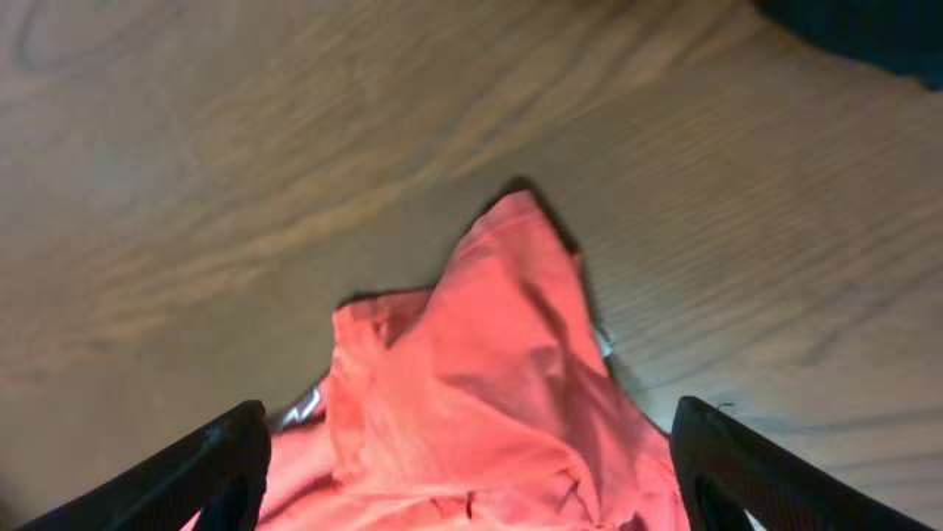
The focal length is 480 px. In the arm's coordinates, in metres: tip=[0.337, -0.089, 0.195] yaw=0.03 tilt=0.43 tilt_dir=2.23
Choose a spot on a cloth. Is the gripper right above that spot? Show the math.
Cloth: pixel (482, 434)
Spot straight below the gripper: (552, 298)
Offset right in the image ≈ -0.035 m
Offset up in the image ≈ -0.078 m
Image right, in the arm's axes = (cos(yaw), sin(yaw)) = (cos(0.03), sin(0.03)) = (1.000, 0.030)
Image up, in the arm's axes = (-sin(yaw), cos(yaw)) = (-0.030, 1.000)
Move = offset right × image right + offset up × image up = -0.035 × (1.000, 0.030) + (-0.078) × (-0.030, 1.000) = (-0.033, -0.079) m
New position = tip + move = (0.337, -0.089) + (-0.033, -0.079) = (0.304, -0.168) m
Distance to move = √((-0.033)² + (-0.079)²) = 0.086 m
Lined up (within 0.02 m)? 0.086 ≥ 0.02, so no
